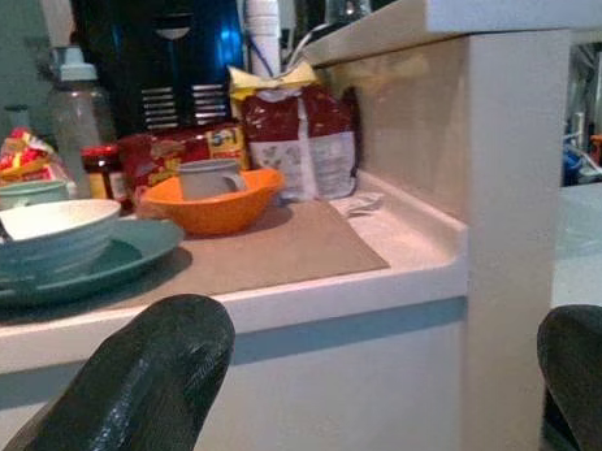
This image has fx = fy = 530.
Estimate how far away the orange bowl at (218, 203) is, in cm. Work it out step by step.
Real span ≈ 13.2 cm
Opposite edges: (154, 210), (271, 199)
Span in the image = √((271 − 154)² + (210 − 199)²) = 118 px
Depth = focal length × real span / span in the image = 530 × 13.2 / 118 = 59.3 cm
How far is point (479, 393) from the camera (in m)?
0.537
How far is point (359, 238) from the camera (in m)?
0.572
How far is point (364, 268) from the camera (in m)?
0.479
